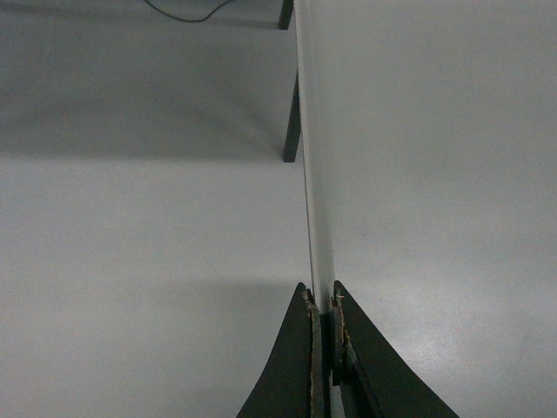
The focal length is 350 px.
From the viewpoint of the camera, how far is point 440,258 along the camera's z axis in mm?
111

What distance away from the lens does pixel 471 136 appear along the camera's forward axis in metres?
0.137

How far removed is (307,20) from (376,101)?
4.2 cm

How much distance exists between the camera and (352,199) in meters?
0.122

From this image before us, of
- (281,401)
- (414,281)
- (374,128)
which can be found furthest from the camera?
(374,128)

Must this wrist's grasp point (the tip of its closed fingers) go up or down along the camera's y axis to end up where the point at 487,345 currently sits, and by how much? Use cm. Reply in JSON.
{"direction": "down", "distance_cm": 2.6}

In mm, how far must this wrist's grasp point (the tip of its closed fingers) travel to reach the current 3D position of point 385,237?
29

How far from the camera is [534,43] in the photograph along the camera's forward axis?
161 mm

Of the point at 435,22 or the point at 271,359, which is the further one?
the point at 435,22

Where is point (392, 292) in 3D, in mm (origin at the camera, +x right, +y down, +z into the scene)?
(31, 24, 107)

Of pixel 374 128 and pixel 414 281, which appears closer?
pixel 414 281

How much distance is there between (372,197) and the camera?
118mm

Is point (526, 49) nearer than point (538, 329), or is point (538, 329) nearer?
point (538, 329)

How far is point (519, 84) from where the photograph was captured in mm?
150

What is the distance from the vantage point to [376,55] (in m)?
0.144

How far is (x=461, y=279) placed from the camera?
111 mm

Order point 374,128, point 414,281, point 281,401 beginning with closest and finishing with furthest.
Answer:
point 281,401 → point 414,281 → point 374,128

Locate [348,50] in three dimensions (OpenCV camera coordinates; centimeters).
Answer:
(2.4, -6.7, 14.3)

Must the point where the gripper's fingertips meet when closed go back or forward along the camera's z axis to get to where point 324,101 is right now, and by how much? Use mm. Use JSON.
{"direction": "forward", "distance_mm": 35}

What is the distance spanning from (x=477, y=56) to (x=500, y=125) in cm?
3.6

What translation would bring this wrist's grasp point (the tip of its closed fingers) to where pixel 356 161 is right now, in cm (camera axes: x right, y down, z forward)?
(1.6, -4.2, 2.7)

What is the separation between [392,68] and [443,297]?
0.300ft

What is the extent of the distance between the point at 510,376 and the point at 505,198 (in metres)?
0.062

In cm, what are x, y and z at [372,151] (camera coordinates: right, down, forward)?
(3.0, -2.3, 12.7)

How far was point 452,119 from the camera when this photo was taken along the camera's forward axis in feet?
0.453

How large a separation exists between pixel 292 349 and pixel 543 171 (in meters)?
0.131

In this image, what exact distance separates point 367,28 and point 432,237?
0.094 meters
